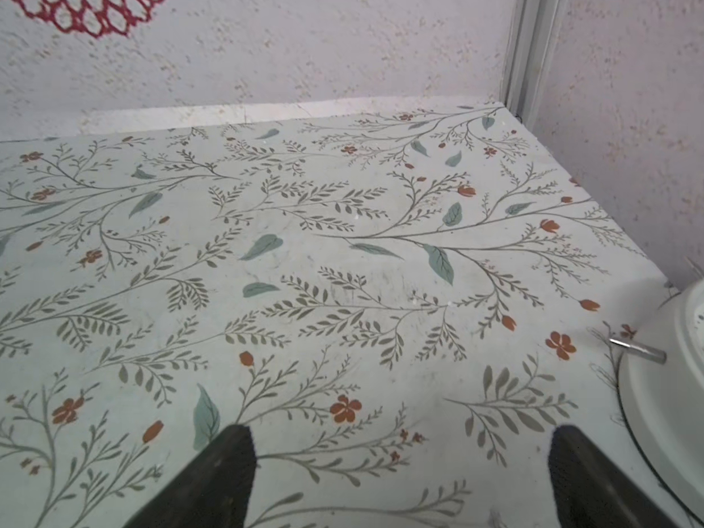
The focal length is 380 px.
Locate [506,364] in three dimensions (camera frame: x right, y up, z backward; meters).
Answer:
(0.089, -0.053, -0.210)

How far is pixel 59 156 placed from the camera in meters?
0.40

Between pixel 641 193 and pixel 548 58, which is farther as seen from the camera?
pixel 548 58

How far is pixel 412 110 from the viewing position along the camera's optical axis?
44.7 cm

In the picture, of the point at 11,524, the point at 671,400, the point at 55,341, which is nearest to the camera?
the point at 671,400

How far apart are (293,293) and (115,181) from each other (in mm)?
218

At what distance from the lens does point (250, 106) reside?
1.505 ft

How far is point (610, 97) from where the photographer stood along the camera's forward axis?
32.8 centimetres

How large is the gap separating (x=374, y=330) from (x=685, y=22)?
1.044ft

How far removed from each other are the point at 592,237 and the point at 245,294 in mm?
257

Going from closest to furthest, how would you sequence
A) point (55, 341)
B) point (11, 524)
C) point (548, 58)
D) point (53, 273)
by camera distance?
point (11, 524) < point (55, 341) < point (53, 273) < point (548, 58)

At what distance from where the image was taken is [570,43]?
0.38 meters

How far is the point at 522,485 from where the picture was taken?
171 mm

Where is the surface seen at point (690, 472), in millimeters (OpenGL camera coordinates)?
(144, -82, -150)

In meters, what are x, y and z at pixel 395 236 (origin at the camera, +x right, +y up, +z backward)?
(0.035, 0.020, -0.290)

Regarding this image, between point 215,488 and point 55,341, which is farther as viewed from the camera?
point 55,341

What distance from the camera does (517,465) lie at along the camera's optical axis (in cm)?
17.6

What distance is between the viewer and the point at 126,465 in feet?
0.65

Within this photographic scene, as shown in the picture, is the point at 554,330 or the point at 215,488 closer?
the point at 215,488

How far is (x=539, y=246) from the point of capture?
0.887 feet

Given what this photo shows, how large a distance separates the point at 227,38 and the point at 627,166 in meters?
0.43

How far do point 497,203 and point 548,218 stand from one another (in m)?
0.04

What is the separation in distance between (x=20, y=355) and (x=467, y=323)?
25.7 centimetres
